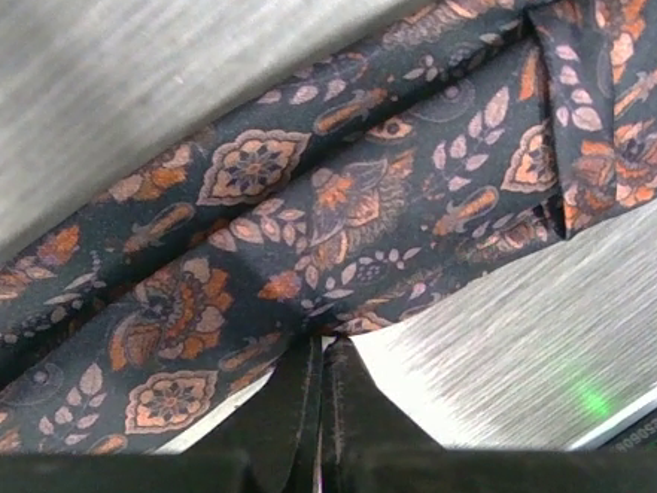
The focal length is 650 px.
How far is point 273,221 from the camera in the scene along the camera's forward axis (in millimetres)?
116

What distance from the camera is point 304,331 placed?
0.13 m

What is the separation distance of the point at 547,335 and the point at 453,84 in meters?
0.09

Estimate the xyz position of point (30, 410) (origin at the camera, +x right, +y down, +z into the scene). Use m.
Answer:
(-0.056, 0.031, 0.120)

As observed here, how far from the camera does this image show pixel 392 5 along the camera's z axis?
0.11 meters

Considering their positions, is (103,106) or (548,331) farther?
(548,331)

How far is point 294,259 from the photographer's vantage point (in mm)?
121

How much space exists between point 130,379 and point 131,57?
0.06 metres

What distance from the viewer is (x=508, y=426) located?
200 millimetres

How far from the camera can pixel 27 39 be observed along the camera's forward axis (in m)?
0.09

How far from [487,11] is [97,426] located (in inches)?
4.20

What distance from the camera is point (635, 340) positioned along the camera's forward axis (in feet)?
0.65

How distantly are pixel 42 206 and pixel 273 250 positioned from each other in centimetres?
4.0

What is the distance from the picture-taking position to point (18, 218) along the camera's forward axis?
4.25 inches

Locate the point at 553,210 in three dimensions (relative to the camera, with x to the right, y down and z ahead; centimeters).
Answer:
(4.9, -0.8, 13.9)

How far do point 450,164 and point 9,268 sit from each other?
8.1 centimetres

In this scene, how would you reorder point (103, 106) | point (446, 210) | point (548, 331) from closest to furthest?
point (103, 106) → point (446, 210) → point (548, 331)

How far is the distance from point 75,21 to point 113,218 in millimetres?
32

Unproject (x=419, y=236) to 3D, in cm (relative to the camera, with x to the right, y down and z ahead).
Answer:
(1.8, -0.2, 12.9)

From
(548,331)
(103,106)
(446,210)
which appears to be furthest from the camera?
(548,331)

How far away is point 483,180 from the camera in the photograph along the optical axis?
127 mm
